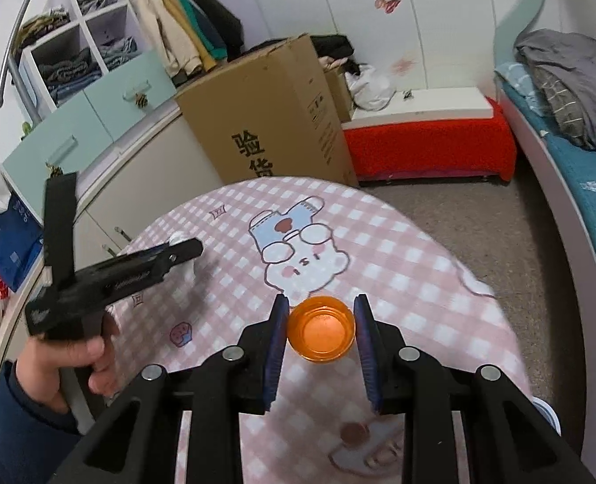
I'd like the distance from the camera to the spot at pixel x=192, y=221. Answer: Approximately 36.9 centimeters.
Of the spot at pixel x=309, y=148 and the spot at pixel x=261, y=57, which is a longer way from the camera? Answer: The spot at pixel x=309, y=148.
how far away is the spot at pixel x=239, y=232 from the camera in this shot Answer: Approximately 30.7 centimeters.
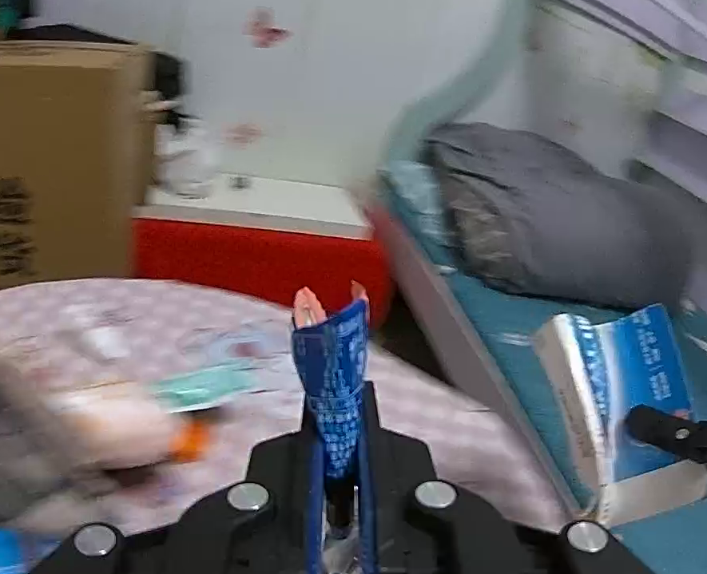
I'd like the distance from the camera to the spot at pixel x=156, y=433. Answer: Approximately 23.7 centimeters.
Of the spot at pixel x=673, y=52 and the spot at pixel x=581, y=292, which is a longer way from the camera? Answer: The spot at pixel x=673, y=52.
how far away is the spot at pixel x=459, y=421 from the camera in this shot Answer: Approximately 37.9 centimeters.
